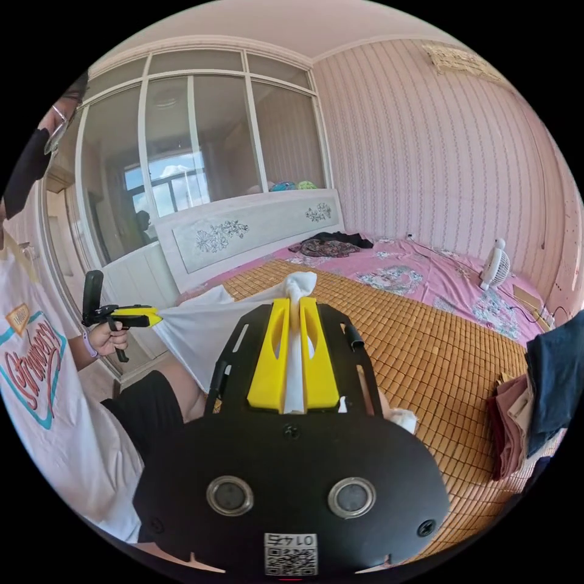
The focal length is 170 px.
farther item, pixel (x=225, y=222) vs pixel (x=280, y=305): pixel (x=225, y=222)
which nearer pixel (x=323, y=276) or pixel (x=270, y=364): pixel (x=270, y=364)
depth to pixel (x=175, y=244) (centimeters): 89.1
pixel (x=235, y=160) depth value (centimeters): 109.1
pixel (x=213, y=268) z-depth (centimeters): 108.5
